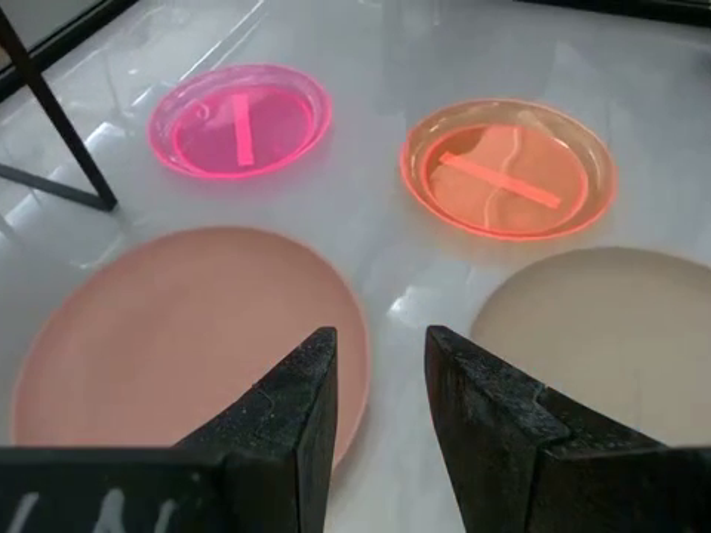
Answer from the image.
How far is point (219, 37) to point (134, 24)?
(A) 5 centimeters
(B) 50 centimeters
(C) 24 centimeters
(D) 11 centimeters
D
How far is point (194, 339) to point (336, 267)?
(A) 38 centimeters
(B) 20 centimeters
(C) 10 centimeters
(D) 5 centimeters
C
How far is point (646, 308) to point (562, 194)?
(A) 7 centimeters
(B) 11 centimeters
B
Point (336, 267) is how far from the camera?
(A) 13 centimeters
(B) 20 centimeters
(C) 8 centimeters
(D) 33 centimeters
D
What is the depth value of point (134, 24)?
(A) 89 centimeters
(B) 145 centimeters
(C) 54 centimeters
C
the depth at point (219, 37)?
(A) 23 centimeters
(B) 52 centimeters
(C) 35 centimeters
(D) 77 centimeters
B
